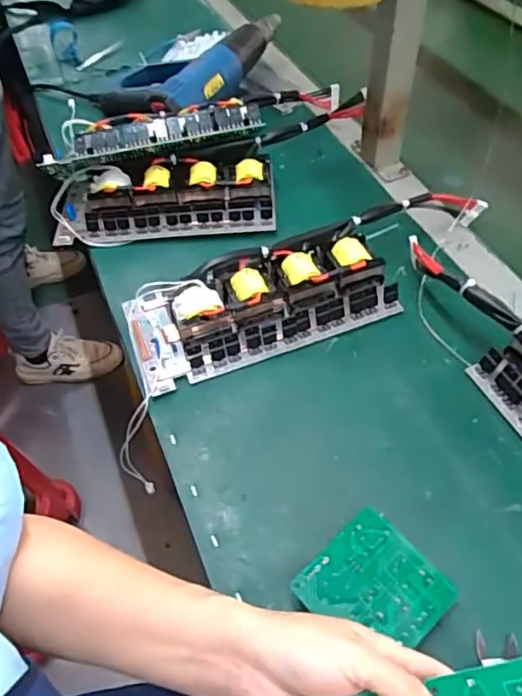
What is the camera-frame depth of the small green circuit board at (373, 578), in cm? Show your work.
Edges: (326, 544), (423, 640)
True size across the view ~ 10.6 cm
Size in the image = sqrt((423 - 326)**2 + (640 - 544)**2) = 136 px
Focal length ~ 580 px
Depth = focal length * true size / size in the image = 580 * 10.6 / 136 = 45.2 cm
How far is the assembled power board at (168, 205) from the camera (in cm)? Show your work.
Edges: (51, 211), (274, 195)
True size across the view ~ 29.3 cm
Size in the image = sqrt((274 - 51)**2 + (211 - 195)**2) = 224 px
Depth = focal length * true size / size in the image = 580 * 29.3 / 224 = 75.9 cm
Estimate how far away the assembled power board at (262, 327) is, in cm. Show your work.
Edges: (131, 348), (384, 263)
True size across the view ~ 29.5 cm
Size in the image = sqrt((384 - 131)**2 + (348 - 263)**2) = 267 px
Depth = focal length * true size / size in the image = 580 * 29.5 / 267 = 64.1 cm
